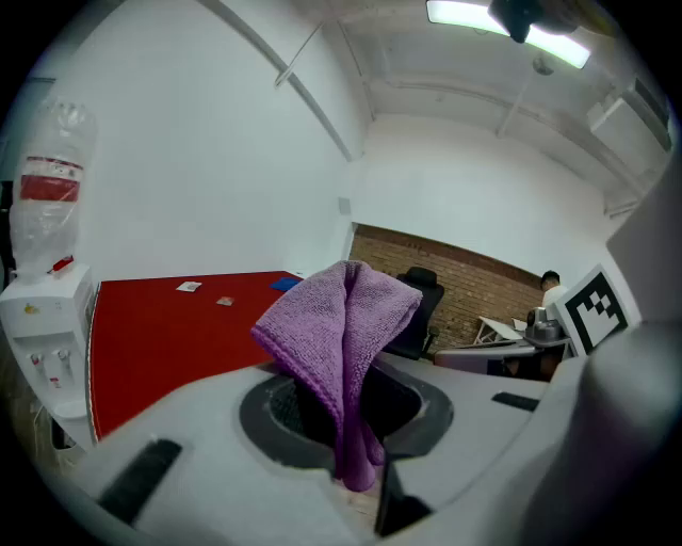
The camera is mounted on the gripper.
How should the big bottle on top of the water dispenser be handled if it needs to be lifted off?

Keep it upright and support it with both hands

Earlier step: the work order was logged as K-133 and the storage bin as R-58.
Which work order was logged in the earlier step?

K-133

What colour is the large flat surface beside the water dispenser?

Bright red

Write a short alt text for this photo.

A gripper holds up a piece of fabric in a white-walled room with a water dispenser and a desk area.

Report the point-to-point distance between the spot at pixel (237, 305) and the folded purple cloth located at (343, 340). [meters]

Roughly 0.66 m.

